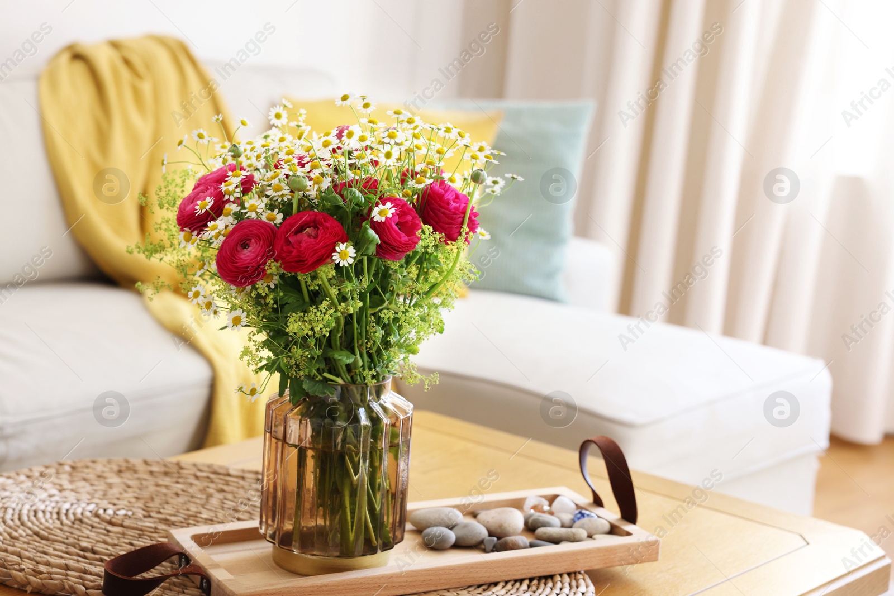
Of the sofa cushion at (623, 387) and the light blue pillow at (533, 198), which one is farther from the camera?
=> the light blue pillow
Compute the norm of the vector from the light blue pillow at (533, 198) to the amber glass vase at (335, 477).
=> 4.5 feet
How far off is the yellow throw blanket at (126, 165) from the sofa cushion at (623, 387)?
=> 3.3 feet
